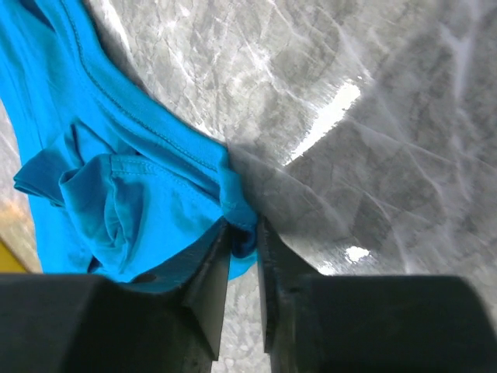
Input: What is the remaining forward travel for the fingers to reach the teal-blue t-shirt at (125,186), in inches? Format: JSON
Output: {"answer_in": 1.4}
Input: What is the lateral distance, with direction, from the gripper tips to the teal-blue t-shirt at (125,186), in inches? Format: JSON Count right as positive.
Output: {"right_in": -2.9}
